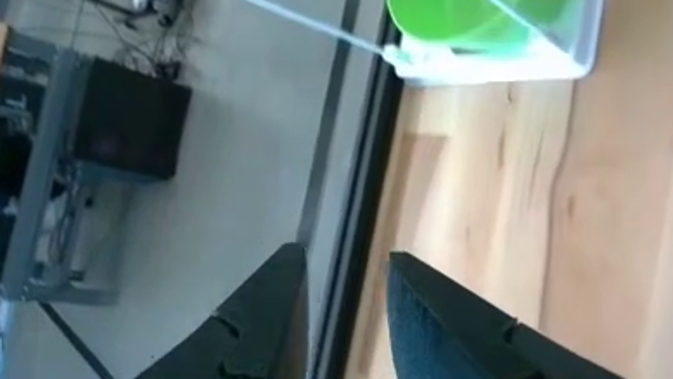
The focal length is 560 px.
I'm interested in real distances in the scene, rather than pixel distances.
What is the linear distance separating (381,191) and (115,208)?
2.95 m

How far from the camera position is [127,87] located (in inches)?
95.19

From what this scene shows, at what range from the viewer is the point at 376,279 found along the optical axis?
39.8cm

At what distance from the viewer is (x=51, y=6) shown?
330.7 centimetres

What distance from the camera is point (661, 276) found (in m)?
0.27

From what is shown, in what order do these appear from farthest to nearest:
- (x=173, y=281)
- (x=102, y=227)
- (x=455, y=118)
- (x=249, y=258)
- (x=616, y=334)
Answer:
(x=102, y=227) → (x=173, y=281) → (x=249, y=258) → (x=455, y=118) → (x=616, y=334)

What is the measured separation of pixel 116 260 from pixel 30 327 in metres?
1.52

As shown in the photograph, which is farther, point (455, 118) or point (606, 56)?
point (455, 118)

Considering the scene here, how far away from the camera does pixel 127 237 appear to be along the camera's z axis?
2.87 meters

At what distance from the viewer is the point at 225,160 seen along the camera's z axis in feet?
7.48

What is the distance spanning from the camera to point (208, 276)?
222.0 cm

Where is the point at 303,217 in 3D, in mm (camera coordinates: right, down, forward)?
(-112, 90, 1837)

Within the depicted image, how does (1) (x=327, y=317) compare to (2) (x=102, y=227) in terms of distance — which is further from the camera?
(2) (x=102, y=227)

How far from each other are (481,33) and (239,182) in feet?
6.30

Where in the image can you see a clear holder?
[552, 51]

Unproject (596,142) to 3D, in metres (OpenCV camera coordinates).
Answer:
(0.135, -0.025, 0.302)

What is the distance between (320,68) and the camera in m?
1.92

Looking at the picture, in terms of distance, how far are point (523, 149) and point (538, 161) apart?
0.01 m
